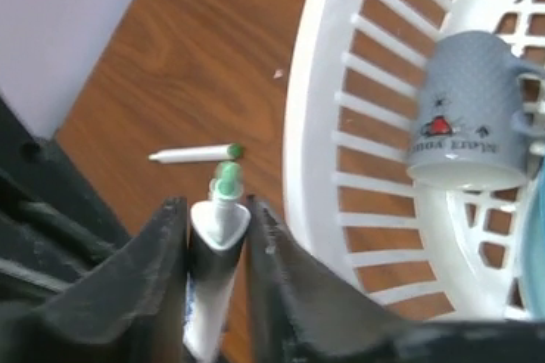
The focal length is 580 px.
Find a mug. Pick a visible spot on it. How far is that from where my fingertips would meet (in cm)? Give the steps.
Where the fingertips would meet: pixel (216, 210), depth ≈ 14.9 cm
Mug: pixel (470, 132), depth ≈ 32.7 cm
Forward = object depth - fingertip depth = 32.7 - 14.9 = 17.8 cm
Right of the fingertips ≈ 14.2 cm
Down from the fingertips ≈ -2.3 cm
Straight-line distance = √(forward² + right² + down²) = √(17.8² + 14.2² + (-2.3)²) = 22.9 cm
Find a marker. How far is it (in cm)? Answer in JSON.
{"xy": [196, 154], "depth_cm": 53.5}
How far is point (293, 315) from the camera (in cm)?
7.6
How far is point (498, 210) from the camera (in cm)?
37.5
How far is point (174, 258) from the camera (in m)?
0.103
